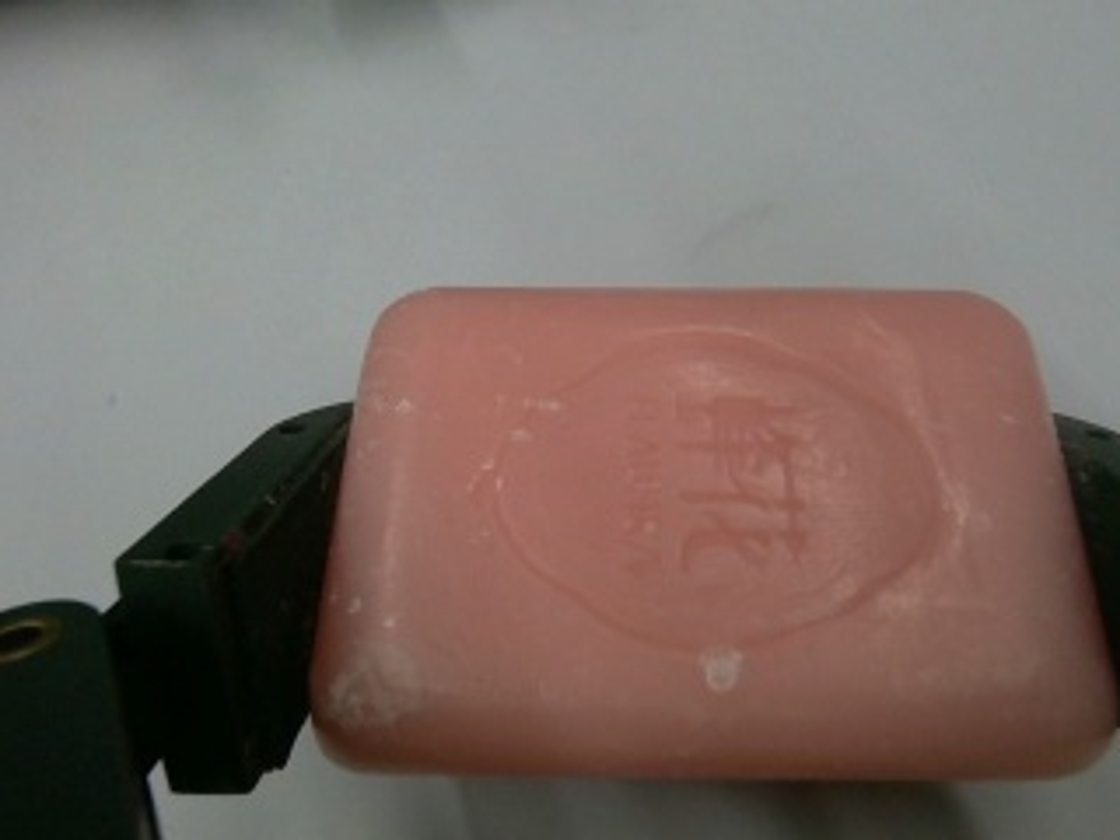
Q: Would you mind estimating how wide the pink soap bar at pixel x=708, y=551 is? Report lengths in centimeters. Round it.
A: 5 centimeters
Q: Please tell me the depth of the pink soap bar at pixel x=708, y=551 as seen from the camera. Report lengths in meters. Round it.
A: 0.07 meters
